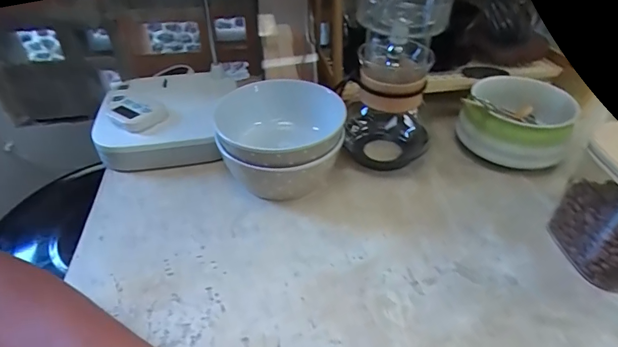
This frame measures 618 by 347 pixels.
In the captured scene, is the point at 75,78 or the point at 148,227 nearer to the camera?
the point at 148,227

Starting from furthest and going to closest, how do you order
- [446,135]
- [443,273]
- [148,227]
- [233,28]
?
[233,28] > [446,135] > [148,227] > [443,273]

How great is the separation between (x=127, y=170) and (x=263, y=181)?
0.185m

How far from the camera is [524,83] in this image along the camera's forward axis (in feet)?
1.658

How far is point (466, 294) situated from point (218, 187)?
278 millimetres

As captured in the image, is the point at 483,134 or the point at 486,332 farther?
the point at 483,134

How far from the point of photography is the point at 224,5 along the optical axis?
0.487 metres

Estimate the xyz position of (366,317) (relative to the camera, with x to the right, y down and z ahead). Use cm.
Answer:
(4.8, 12.0, 33.1)

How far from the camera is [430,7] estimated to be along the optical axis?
398 mm

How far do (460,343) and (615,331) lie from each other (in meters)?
0.130

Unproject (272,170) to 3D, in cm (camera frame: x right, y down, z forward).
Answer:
(-3.5, -0.3, 38.4)

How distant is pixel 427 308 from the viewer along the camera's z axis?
1.102ft

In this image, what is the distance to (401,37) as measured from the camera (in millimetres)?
403

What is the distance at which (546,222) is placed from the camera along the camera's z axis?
16.08 inches

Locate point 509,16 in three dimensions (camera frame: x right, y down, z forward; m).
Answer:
(0.288, -0.225, 0.572)

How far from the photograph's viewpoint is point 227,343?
1.024 ft

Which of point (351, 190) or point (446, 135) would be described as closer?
point (351, 190)

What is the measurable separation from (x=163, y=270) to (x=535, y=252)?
1.152 ft

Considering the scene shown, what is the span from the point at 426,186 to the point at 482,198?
0.060 metres

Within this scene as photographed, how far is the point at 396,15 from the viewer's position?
40.0 centimetres

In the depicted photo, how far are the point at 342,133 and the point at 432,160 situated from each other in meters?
0.144

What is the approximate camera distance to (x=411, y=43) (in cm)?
41.0

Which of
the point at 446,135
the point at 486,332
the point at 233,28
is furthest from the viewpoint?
the point at 233,28
